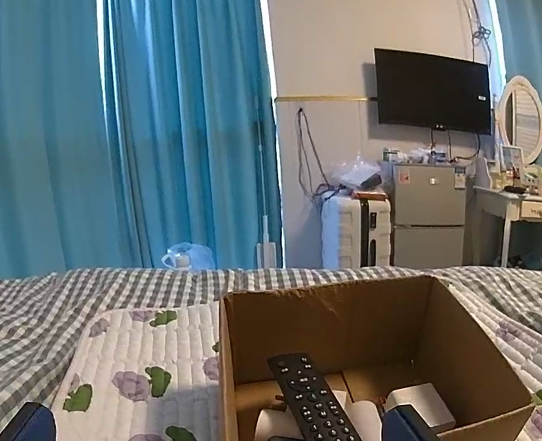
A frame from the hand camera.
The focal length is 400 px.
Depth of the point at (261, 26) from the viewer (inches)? 82.7 inches.
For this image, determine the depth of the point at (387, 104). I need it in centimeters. 207.4 centimeters.
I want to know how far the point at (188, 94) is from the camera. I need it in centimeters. 218.1 centimeters.
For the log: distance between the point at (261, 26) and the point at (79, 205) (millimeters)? 1408 millimeters.
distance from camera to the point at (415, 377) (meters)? 0.379 meters.
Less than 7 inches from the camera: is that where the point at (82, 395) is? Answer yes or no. No.
